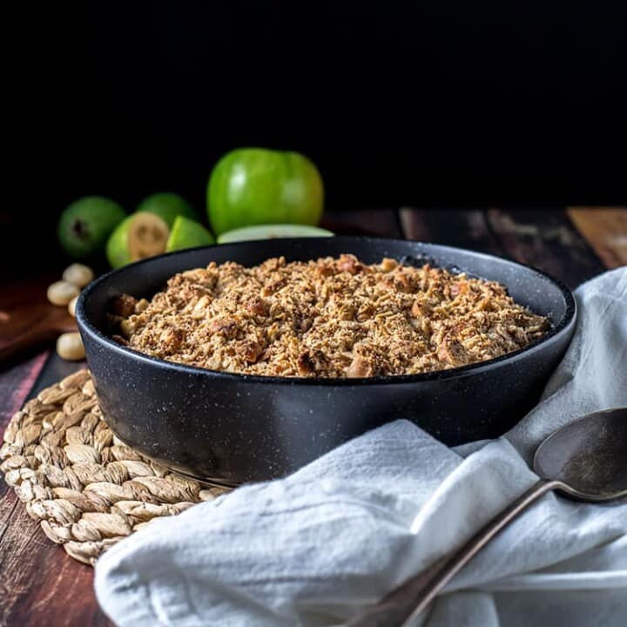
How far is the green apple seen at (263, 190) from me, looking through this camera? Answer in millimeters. 1171
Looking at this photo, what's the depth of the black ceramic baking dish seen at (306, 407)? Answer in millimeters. 682
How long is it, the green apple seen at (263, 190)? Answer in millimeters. 86
